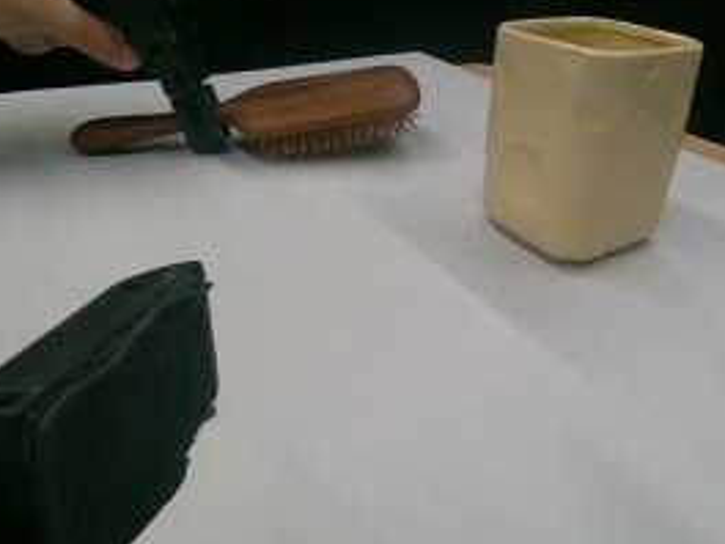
Suppose the robot wants the cup to leave its view as fast as possible. Should it rotate the camera right or left?
Answer:
Left
Does the right side of the frame lie nearer to the cup than the left side does?
Answer:
Yes
